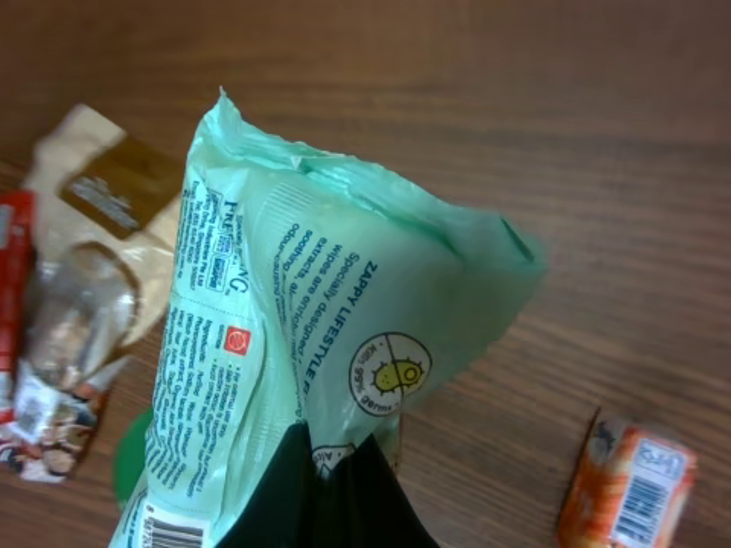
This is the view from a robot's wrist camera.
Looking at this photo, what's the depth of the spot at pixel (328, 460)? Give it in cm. It's about 7.9 cm away.
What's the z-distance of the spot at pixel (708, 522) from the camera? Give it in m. It's 0.251 m away.
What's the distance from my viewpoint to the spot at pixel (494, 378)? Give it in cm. It's 27.6 cm away.
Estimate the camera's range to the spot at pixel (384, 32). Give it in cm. 30.8 cm from the camera.
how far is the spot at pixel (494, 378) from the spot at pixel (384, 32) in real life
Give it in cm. Roughly 21.9 cm in a straight line.
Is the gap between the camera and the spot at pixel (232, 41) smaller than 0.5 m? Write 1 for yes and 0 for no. 1
